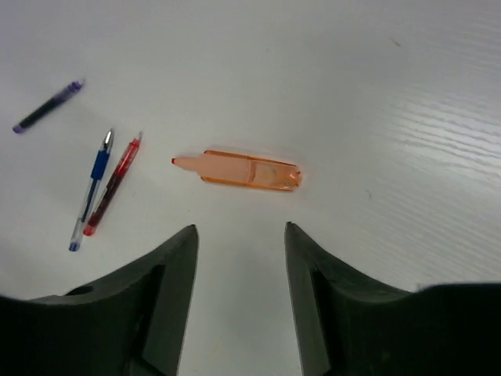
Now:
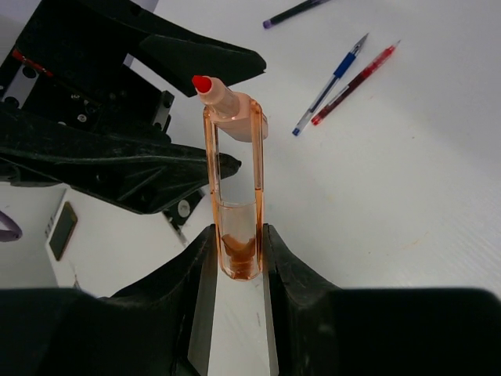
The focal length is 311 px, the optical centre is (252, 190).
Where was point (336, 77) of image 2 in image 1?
[95, 179]
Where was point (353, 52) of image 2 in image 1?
[104, 150]
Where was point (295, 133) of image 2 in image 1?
[72, 249]
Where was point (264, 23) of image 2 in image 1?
[14, 128]
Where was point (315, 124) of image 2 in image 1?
[89, 235]
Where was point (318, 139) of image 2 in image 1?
[98, 251]
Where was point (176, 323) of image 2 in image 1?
on the gripper
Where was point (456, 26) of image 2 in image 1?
[183, 112]
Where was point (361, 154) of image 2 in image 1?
hidden
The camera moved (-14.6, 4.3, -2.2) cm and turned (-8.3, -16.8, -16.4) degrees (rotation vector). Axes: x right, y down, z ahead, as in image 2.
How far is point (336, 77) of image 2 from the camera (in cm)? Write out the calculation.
Match in image 1: (95, 179)
Lens distortion: small
Without the rotation = (95, 179) rotated by (8.3, 16.8, 16.4) degrees = (209, 108)
Shift in x = 209 - 336 = -127 px
Pixels from centre = 209 - 252 = -43 px
Depth = (focal length * move right - pixels from centre * move ahead) / shift = (311 * (-14.6) - (-43) * (-2.2)) / (-127) = (-4540.6 - 94.6) / (-127) = -4635.2 / (-127) = 36.5 cm
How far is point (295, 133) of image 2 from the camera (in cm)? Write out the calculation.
Match in image 1: (72, 249)
Lens distortion: small
Without the rotation = (72, 249) rotated by (8.3, 16.8, 16.4) degrees = (177, 165)
Shift in x = 177 - 295 = -118 px
Pixels from centre = 177 - 252 = -75 px
Depth = (focal length * move right - pixels from centre * move ahead) / shift = (311 * (-14.6) - (-75) * (-2.2)) / (-118) = (-4540.6 - 165) / (-118) = -4705.6 / (-118) = 39.9 cm
